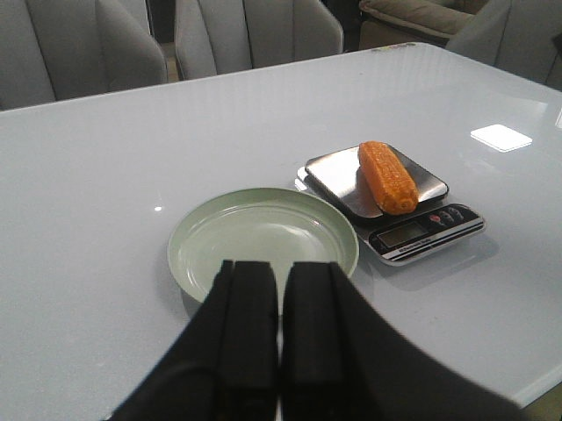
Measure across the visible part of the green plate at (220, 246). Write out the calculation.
Physical span ≈ 19.7 cm
Opposite edges: (168, 260), (354, 231)
Span in the image = sqrt((354 - 168)^2 + (260 - 231)^2) = 188 px
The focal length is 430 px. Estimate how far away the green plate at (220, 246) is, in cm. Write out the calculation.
Depth = focal length * physical span / span in the image = 430 * 19.7 / 188 = 45.1 cm
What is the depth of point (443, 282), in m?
0.447
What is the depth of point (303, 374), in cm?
7.8
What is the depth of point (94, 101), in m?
0.853
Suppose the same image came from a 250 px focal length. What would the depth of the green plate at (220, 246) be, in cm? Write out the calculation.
Depth = focal length * physical span / span in the image = 250 * 19.7 / 188 = 26.2 cm
